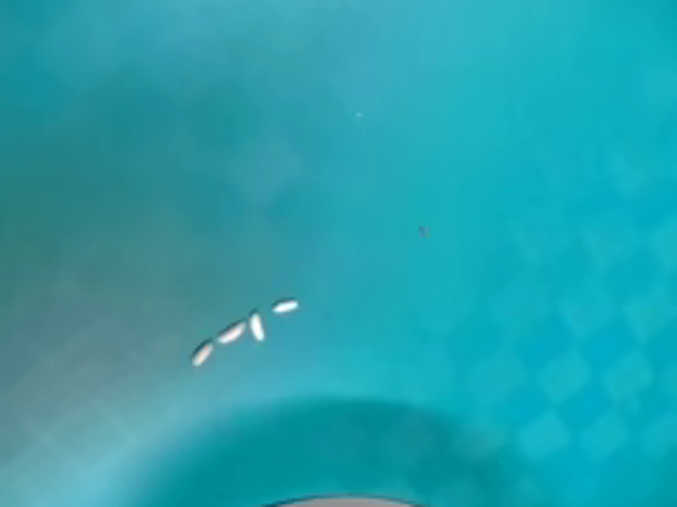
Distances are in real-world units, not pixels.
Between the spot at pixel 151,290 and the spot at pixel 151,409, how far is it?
The direct distance between the spot at pixel 151,409 and the spot at pixel 151,290 works out to 2.7 centimeters.
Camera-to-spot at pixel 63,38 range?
The spot at pixel 63,38 appears at a camera distance of 15.5 centimeters.
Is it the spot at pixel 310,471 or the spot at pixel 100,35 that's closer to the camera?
Comparing the spot at pixel 310,471 with the spot at pixel 100,35, the nearer to the camera is the spot at pixel 100,35.
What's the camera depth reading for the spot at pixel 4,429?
From the lens, the spot at pixel 4,429 is about 18.2 centimeters away.
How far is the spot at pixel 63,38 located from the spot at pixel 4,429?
The distance separating the spot at pixel 63,38 and the spot at pixel 4,429 is roughly 7.9 centimeters.
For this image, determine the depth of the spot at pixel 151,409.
In camera coordinates, the spot at pixel 151,409 has a depth of 18.9 centimeters.
